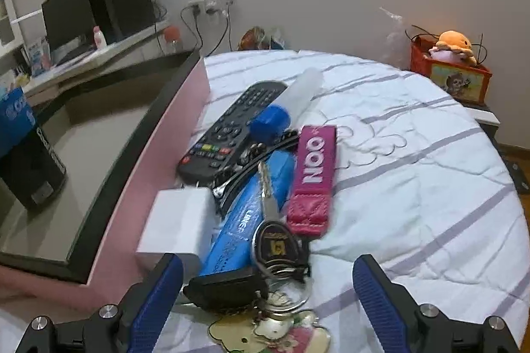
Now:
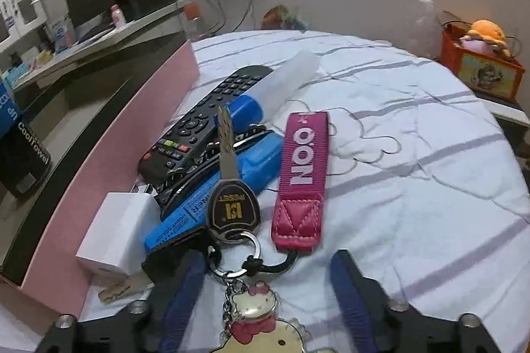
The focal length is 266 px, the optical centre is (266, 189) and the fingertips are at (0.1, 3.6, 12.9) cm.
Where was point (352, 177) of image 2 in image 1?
[376, 166]
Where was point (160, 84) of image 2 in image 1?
[185, 96]
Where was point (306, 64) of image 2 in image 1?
[314, 79]
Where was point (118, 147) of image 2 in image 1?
[160, 151]
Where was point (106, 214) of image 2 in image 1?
[164, 208]
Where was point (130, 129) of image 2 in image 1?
[169, 135]
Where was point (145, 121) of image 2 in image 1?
[178, 129]
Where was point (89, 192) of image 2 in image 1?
[142, 190]
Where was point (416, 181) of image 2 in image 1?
[424, 166]
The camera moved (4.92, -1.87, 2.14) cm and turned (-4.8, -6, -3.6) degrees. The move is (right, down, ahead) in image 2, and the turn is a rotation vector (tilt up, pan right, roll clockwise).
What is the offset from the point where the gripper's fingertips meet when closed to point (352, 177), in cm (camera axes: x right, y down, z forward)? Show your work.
In image 1: (376, 166)
Lens distortion: too large to triangulate
Estimated depth: about 14.6 cm
Right of the camera: about 4.9 cm
Down from the camera: about -0.7 cm
From the fingertips = (right, down, depth) - fingertips = (4.9, -0.7, 14.6) - (0.1, 3.6, 12.9) = (4.8, -4.3, 1.7) cm
Between the fingers? no
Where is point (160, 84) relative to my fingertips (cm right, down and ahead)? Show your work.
In image 1: (185, 96)
Lens distortion: too large to triangulate
Estimated depth: about 21.2 cm
Right of the camera: about -9.6 cm
Down from the camera: about -9.4 cm
From the fingertips = (right, down, depth) - fingertips = (-9.6, -9.4, 21.2) - (0.1, 3.6, 12.9) = (-9.7, -13.0, 8.3) cm
Between the fingers? no
